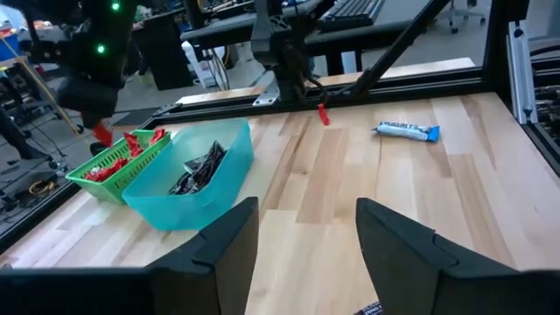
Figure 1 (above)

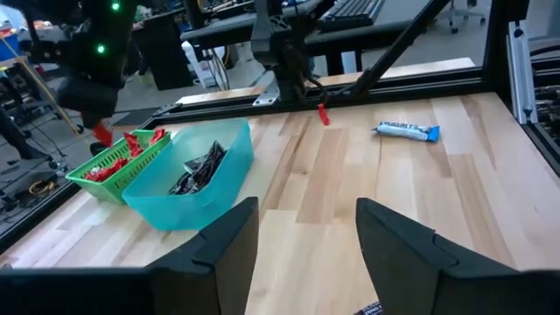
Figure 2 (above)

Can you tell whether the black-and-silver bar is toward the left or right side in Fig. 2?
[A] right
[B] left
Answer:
[A] right
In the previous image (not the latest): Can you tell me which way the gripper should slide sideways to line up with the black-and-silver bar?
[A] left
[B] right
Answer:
[B] right
